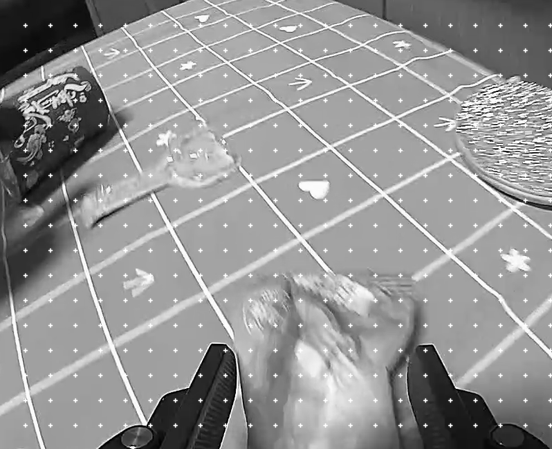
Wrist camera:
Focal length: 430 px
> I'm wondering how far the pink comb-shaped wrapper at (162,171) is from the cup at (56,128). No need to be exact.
0.08 m
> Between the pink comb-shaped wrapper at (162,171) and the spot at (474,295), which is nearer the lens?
the spot at (474,295)
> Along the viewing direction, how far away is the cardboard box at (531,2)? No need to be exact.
0.22 m
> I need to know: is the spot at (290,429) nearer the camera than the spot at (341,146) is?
yes
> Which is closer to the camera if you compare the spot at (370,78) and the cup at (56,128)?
the cup at (56,128)
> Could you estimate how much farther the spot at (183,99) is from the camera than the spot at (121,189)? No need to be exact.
0.06 m
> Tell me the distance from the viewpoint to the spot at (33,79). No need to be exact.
0.37 m
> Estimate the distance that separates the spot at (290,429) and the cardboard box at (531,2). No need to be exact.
0.30 m
